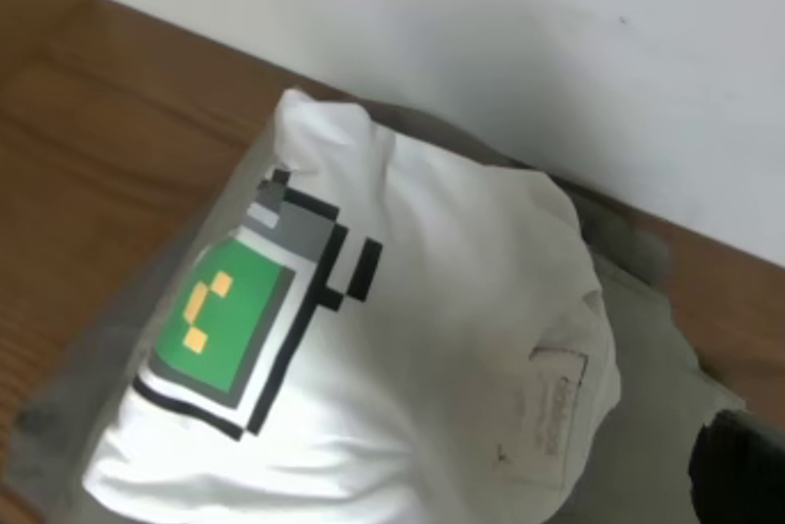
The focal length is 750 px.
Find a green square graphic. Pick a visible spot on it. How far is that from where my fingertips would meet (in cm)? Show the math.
Where the fingertips would meet: at (334, 453), depth ~ 9.5 cm
Green square graphic: at (234, 305), depth ~ 30.6 cm
Ahead = object depth - fingertip depth = 30.6 - 9.5 = 21.1 cm
Right of the fingertips ~ -4.3 cm
Down from the fingertips ~ 1.3 cm
Distance = sqrt(ahead**2 + right**2 + down**2) = sqrt(21.1**2 + (-4.3)**2 + 1.3**2) = 21.6 cm
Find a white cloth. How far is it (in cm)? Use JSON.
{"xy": [413, 461], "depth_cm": 31.1}
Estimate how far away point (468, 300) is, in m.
0.330
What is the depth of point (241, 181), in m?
0.380
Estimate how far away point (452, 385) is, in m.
0.323
